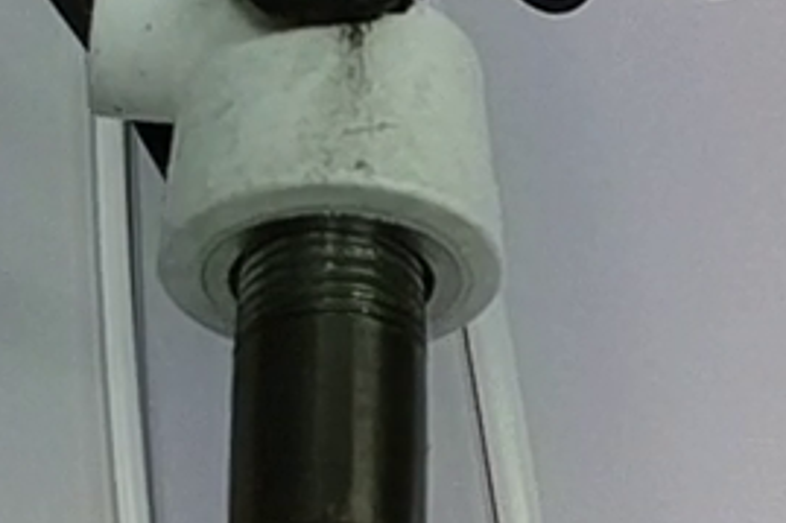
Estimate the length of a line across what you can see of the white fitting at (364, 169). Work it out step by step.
Real size ≈ 3.4 cm
Opposite edges: (173, 169), (492, 169)
Size in pixels = 492 - 173 = 319 px
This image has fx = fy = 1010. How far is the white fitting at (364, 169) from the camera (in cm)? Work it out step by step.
Depth = focal length × real size / size in pixels = 1010 × 3.4 / 319 = 10.8 cm
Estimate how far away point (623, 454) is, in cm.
66.8
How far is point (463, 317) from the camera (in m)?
0.113
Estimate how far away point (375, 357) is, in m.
0.096
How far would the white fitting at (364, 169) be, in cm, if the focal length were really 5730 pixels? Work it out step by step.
Depth = focal length × real size / size in pixels = 5730 × 3.4 / 319 = 61.1 cm
